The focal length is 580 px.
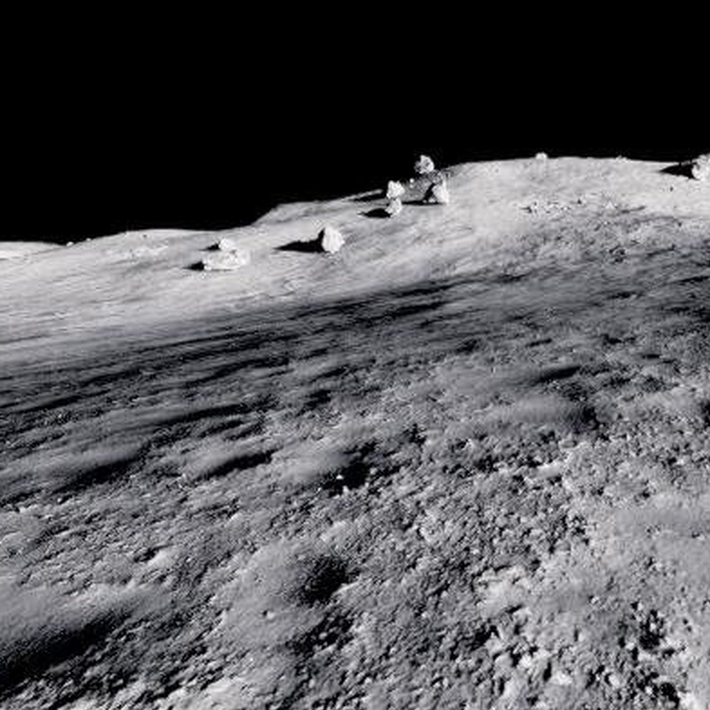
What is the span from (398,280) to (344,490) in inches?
1320

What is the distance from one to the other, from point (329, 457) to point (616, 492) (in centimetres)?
213

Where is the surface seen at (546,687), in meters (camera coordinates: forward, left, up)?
(2.23, -0.70, -1.21)

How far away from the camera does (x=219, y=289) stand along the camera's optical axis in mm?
40914

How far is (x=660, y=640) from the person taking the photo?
2.40 m

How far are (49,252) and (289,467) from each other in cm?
6169

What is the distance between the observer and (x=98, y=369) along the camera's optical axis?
40.2 ft

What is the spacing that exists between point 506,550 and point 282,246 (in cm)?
5057

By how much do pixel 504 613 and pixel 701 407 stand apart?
3471 mm

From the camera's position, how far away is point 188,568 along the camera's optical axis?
3.26 metres

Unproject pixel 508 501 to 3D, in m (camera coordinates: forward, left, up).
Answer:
(3.67, -0.95, -0.89)

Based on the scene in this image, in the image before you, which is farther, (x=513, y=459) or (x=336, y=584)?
(x=513, y=459)

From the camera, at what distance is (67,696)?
7.83 feet

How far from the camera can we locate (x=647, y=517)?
131 inches

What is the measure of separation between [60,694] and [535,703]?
1817 mm

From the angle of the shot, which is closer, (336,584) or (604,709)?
(604,709)

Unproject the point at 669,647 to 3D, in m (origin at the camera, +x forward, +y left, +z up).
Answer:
(2.36, -1.23, -1.13)

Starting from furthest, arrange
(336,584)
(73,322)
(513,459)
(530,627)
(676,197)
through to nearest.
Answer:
(676,197), (73,322), (513,459), (336,584), (530,627)

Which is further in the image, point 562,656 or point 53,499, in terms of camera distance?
point 53,499

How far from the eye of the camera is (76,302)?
1510 inches

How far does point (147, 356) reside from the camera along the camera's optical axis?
1368 cm

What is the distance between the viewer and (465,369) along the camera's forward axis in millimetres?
7602

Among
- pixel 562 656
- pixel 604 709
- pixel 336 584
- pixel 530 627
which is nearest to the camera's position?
pixel 604 709
